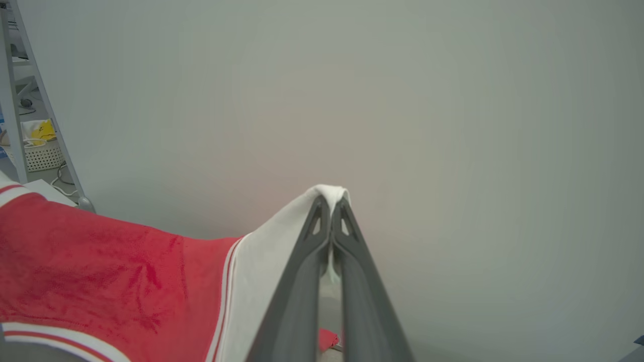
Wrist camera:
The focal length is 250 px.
Work out how far the spot at [70, 60] is from the camera's viewpoint. (in millimetres)
=> 413 mm.
How far does the spot at [582, 313] lie from the point of view of this shot (millimetres)?
=> 353 mm.
Now determine: the spot at [584, 264] or the spot at [228, 223], which is farther from the camera?
=> The spot at [228, 223].
hey which is further back, the spot at [240, 151] or the spot at [185, 215]
=> The spot at [185, 215].
What's the depth to the spot at [535, 259] (millimetres)?
=> 337 mm.
